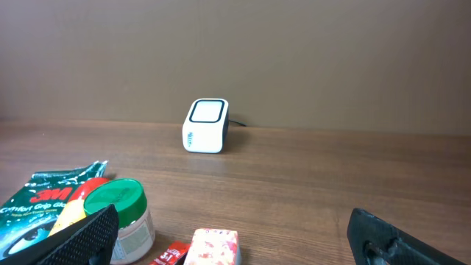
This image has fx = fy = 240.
Sideways distance, fingertips to the green lid? Use centimetres. Left 13.4cm.
Q: in the gripper frame, how should the end effector translate to align with the small red packet at (177, 250)? Use centimetres. Left 6.8cm, then down 17.8cm.
remaining gripper advance to the green lid? Use centimetres. 15.3cm.
In the direction the gripper is pointing, how far off is the teal pack? Use centimetres. 19.7cm.
Is the teal pack rightward of where the gripper currently is? (yes/no) No.
Distance from the jaw tips to the small red packet at (177, 250) along the approach axis? Use centimetres. 12.9cm.
